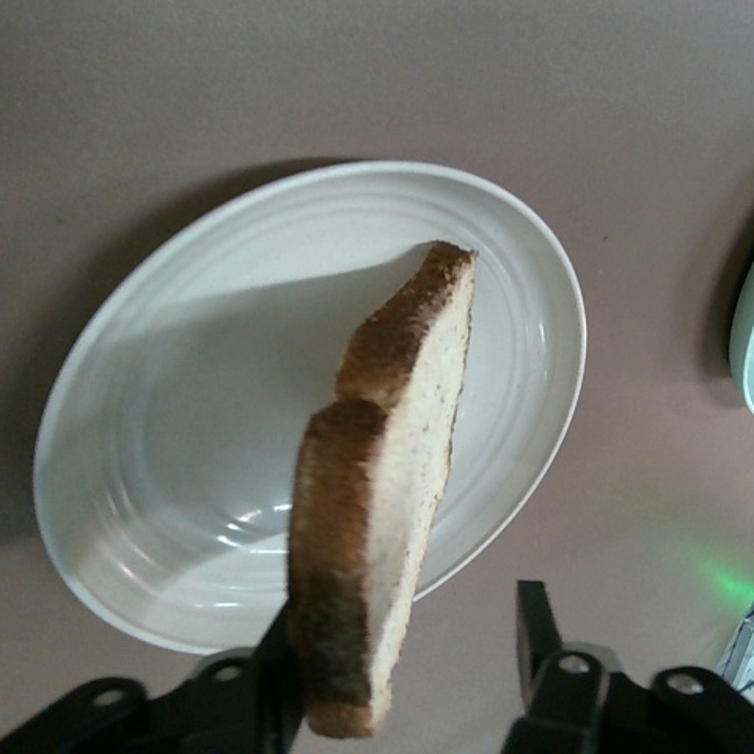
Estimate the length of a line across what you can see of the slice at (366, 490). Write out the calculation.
True size ≈ 11.9 cm
Edges: (308, 719), (427, 254)
Size in the image = √((427 - 308)² + (719 - 254)²) = 480 px
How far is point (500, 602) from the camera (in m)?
0.381
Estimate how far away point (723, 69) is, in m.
0.259
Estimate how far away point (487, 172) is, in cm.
22.0
